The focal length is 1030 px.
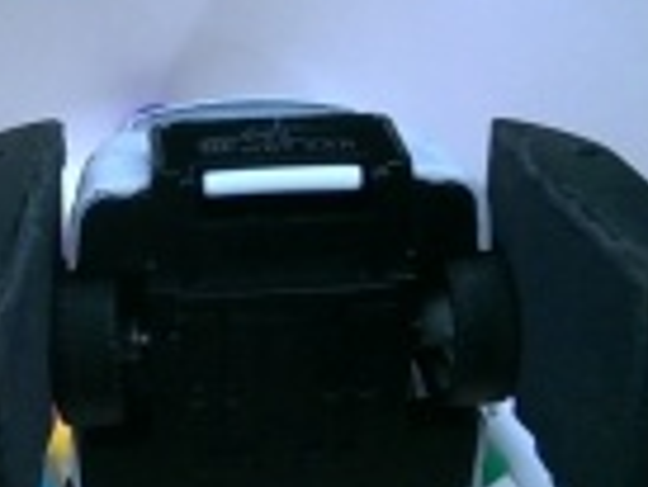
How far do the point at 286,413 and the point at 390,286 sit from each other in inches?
0.60

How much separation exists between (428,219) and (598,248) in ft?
0.060

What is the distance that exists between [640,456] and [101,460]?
0.046 meters

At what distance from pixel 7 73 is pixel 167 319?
175 millimetres

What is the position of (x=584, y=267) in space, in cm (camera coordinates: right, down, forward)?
(2.0, 0.2, 8.4)

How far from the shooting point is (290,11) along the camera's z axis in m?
0.277

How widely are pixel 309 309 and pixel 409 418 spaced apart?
0.048 ft

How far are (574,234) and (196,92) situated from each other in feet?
0.735

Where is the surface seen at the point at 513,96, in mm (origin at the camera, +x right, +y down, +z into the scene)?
(44, -35, 247)

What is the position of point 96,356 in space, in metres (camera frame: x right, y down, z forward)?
(-0.020, 0.010, 0.090)

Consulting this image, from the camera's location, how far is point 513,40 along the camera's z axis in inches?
9.38

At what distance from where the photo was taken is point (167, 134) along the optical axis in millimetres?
96

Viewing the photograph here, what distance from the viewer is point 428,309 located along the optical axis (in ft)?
0.318

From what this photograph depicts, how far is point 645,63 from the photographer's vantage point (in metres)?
0.212

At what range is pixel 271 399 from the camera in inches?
3.79

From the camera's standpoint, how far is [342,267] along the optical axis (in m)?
0.096

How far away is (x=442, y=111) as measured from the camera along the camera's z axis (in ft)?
0.880

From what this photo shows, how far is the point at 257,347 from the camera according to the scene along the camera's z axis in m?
0.094

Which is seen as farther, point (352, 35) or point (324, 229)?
point (352, 35)

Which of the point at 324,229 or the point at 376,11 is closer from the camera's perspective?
the point at 324,229
